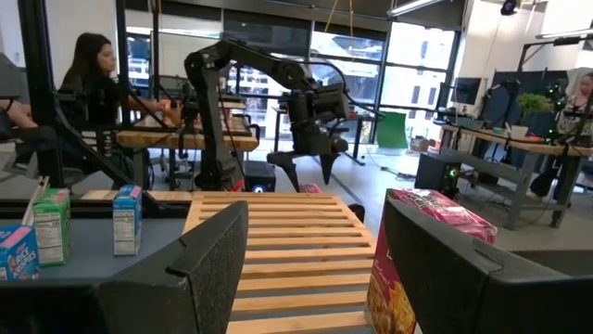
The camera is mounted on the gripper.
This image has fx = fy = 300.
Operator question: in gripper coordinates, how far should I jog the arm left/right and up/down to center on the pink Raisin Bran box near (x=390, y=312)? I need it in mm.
right 57 millimeters, then down 110 millimeters
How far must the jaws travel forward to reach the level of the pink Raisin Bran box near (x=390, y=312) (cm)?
6.4 centimeters
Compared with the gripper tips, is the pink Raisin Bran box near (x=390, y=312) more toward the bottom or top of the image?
bottom
